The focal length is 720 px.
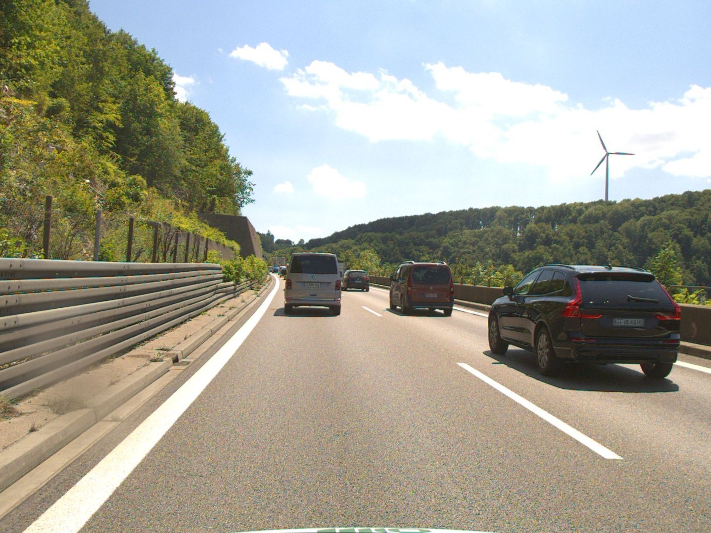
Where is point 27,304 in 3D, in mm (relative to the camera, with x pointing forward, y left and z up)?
(6937, 3210, -352)

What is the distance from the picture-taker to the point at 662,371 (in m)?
10.8

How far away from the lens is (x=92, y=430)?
21.6 feet

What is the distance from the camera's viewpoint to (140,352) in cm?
1138

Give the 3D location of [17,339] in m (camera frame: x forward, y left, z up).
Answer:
(6.60, 3.15, -0.65)

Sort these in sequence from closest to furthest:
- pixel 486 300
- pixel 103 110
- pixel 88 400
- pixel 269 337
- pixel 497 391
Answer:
pixel 88 400
pixel 497 391
pixel 269 337
pixel 486 300
pixel 103 110

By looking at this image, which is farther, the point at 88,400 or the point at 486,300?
the point at 486,300

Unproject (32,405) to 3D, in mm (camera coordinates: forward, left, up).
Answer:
(6892, 3134, -1290)

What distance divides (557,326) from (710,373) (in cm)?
265

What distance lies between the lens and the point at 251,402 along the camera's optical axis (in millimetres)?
8144

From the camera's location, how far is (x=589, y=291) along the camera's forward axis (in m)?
9.87

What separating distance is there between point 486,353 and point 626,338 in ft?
13.4

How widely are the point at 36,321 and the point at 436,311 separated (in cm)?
2096

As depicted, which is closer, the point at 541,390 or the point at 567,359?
the point at 541,390

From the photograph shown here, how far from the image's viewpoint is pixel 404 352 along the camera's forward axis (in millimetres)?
13339

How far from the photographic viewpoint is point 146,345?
12313 mm

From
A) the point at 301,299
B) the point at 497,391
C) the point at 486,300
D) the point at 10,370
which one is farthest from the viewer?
the point at 486,300

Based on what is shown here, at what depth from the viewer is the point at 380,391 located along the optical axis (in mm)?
8859

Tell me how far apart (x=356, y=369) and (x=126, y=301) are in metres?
3.62

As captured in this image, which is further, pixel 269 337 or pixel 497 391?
pixel 269 337

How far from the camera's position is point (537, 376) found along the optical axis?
1067cm

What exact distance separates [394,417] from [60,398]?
346cm

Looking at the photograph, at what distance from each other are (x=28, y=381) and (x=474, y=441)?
4412mm
